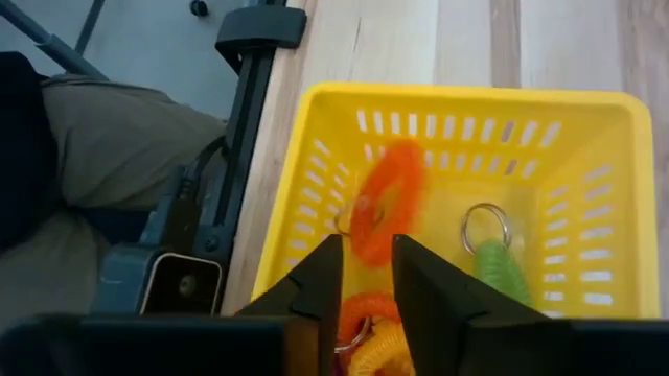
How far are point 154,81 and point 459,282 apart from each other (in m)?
1.613

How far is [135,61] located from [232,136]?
158.8 cm

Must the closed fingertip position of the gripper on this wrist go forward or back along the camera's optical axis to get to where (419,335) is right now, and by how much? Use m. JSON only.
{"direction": "back", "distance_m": 0.030}

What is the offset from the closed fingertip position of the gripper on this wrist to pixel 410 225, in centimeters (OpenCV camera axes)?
(2.3, -0.3, 4.2)

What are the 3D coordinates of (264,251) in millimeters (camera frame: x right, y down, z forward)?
(-25, 22, 120)

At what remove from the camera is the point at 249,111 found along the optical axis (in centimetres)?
20.9

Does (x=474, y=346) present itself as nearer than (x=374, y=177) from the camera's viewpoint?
Yes

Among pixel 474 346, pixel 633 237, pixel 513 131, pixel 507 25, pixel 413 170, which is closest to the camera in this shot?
pixel 474 346

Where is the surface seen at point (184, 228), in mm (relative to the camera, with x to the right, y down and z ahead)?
(-71, 19, 161)

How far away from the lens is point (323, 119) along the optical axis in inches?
5.43

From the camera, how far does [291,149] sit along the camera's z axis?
0.128m

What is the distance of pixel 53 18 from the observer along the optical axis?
1.701 metres

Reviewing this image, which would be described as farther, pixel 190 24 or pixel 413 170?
pixel 190 24

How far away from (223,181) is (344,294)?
95 millimetres

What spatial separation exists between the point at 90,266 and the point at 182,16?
1350mm

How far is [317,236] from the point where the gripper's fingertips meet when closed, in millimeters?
41

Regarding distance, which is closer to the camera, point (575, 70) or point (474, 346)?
point (474, 346)

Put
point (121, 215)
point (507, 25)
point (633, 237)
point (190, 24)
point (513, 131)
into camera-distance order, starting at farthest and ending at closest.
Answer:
point (190, 24), point (121, 215), point (507, 25), point (513, 131), point (633, 237)

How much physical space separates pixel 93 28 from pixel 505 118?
2050 mm

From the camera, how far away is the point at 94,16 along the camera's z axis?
1626 mm

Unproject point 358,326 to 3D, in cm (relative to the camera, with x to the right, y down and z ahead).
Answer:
(0.9, 5.4, 13.4)

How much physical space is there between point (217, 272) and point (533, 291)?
14.3cm

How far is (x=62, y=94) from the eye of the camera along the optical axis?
545 millimetres

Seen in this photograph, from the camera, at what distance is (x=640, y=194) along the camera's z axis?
95 mm

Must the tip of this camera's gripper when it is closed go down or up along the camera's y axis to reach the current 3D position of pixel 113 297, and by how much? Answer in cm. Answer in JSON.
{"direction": "down", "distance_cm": 2.3}

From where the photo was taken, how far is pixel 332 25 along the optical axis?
21.2 centimetres

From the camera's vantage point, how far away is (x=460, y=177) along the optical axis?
160 millimetres
